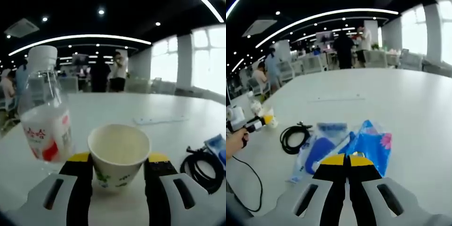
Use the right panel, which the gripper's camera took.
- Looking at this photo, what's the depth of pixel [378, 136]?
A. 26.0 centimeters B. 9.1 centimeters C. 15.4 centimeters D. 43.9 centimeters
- C.
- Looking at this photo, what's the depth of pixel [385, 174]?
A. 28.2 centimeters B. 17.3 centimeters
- B.
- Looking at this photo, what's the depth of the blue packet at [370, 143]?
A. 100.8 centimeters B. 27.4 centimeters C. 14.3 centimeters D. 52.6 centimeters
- C.
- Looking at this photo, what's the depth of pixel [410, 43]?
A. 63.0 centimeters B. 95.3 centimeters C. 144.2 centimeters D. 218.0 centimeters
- D.
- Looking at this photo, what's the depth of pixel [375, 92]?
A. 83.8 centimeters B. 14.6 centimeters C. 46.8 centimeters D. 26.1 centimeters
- C.
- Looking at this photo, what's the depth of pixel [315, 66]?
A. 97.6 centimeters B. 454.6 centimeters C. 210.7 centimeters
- C.
